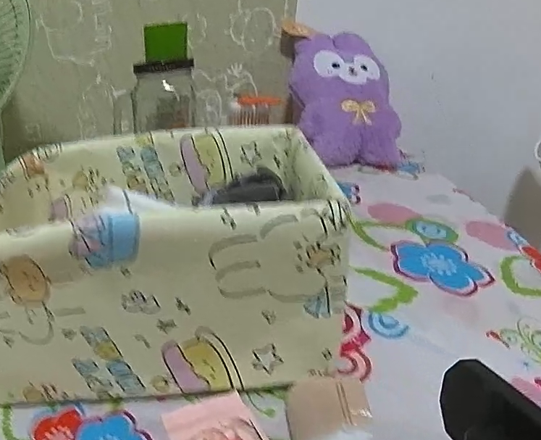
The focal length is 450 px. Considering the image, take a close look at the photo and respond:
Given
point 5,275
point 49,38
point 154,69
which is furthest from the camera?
point 49,38

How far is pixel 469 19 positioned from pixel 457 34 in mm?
39

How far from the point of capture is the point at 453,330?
0.833ft

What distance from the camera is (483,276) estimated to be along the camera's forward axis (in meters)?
0.317

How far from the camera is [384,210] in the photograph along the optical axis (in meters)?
0.431

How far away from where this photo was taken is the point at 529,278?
317mm

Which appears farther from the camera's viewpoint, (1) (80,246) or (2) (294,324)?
(2) (294,324)

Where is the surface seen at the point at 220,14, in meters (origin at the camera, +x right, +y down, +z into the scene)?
(-0.077, -0.306, 0.606)

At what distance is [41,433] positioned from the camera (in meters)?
0.183

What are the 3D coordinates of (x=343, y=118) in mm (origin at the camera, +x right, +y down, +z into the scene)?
(88, -130, 548)

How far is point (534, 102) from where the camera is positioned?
73.4cm

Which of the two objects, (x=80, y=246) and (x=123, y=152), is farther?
(x=123, y=152)

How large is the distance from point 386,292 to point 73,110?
0.544 metres

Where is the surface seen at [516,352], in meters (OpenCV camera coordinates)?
(0.151, 0.074, 0.234)

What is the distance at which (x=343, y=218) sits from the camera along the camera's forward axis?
17.4cm

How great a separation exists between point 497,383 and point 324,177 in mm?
139

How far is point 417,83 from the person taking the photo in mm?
693

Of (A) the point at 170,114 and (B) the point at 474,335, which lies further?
(A) the point at 170,114

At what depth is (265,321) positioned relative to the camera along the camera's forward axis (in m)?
0.188

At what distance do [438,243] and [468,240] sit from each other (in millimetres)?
36

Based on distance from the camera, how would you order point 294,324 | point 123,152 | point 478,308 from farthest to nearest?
point 123,152 → point 478,308 → point 294,324

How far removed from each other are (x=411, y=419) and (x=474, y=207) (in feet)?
1.069

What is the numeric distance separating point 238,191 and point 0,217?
5.72 inches
